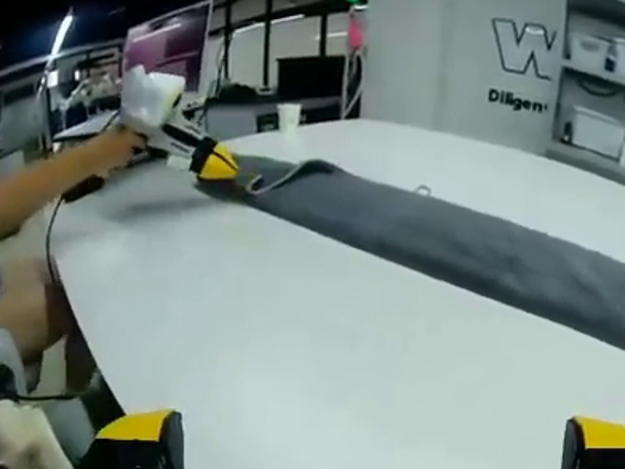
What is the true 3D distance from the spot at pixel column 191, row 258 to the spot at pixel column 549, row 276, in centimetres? 36.9
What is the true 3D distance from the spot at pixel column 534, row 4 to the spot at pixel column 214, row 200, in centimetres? 284.4
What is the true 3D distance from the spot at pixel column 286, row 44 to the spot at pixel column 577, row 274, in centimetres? 469.0
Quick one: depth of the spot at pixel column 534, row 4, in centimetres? 176.3
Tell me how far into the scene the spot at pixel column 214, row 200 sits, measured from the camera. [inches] 19.4
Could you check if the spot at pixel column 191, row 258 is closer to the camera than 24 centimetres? No
